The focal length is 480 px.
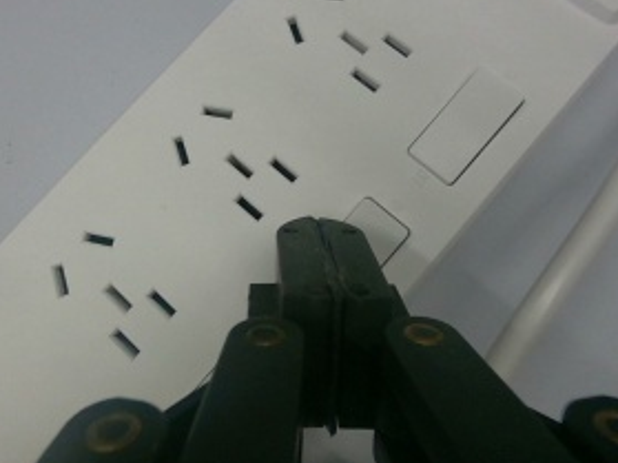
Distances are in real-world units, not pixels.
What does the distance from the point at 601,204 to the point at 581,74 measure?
0.108 ft

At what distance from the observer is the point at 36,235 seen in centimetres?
11.9

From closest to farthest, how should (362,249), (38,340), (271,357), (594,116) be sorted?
(271,357)
(362,249)
(38,340)
(594,116)

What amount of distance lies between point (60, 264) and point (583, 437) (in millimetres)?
113

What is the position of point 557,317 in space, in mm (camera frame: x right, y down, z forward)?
(68, 24, 136)

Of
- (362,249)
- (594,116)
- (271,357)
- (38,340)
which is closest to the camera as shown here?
(271,357)

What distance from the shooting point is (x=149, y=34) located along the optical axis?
15.8cm

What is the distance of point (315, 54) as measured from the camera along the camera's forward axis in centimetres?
12.6

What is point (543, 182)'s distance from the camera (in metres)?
0.144

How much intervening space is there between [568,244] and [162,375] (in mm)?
99

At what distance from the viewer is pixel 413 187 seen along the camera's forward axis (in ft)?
0.388

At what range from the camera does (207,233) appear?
11.7cm

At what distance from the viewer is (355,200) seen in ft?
0.388

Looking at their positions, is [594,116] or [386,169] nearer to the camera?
[386,169]

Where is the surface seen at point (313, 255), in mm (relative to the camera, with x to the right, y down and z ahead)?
(1, 4, 87)

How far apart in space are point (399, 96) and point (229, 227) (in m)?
0.054

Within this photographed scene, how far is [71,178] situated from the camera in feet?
0.399

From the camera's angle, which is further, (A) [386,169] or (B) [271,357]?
(A) [386,169]

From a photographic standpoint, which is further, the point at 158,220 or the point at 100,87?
the point at 100,87

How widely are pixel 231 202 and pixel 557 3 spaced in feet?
0.320

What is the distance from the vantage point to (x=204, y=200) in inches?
4.69

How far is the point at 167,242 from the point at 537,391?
105mm

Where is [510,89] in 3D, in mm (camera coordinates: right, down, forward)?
(49, -35, 122)
